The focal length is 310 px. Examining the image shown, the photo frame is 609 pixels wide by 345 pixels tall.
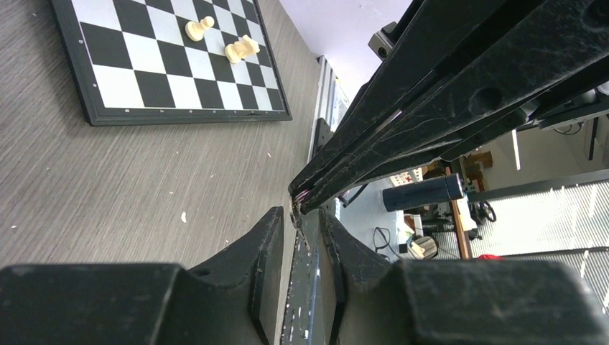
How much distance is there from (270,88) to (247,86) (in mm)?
60

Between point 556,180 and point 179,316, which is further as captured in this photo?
point 556,180

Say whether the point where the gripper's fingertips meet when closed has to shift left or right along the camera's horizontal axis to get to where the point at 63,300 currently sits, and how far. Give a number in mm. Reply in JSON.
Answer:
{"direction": "left", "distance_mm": 22}

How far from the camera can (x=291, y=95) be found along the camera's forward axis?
0.577 m

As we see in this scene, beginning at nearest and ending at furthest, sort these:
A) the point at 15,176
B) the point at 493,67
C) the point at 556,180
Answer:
the point at 493,67 < the point at 15,176 < the point at 556,180

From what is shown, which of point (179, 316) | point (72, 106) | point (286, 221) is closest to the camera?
point (179, 316)

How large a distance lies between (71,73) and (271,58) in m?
0.303

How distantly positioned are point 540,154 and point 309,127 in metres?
4.351

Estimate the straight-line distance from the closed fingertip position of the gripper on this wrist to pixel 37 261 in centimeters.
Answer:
18.9

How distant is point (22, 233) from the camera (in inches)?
7.97

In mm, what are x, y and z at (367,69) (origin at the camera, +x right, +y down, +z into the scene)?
(160, -264, 789)

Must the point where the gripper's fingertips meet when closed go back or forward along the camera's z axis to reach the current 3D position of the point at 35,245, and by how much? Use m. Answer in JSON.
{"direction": "forward", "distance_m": 0.057}

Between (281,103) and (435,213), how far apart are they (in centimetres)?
372.4

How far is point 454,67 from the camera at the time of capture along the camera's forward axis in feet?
0.343

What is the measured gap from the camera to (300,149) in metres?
0.557

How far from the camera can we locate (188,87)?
1.088ft

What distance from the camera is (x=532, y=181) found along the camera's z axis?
12.671ft

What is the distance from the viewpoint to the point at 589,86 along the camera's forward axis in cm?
11.0

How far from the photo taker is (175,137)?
327 mm

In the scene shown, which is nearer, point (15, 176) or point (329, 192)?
point (329, 192)

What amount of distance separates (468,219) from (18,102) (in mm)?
3474

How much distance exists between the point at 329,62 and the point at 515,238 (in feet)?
12.392

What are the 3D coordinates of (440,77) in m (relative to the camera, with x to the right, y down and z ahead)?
(0.047, -0.033, 0.107)

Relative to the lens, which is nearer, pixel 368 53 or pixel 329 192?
pixel 329 192

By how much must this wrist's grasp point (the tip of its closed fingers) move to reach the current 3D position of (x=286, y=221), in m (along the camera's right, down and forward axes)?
(-0.023, 0.054, 0.317)

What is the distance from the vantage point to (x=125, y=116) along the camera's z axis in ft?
0.857

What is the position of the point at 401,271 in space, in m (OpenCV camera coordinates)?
(0.011, 0.011, 0.034)
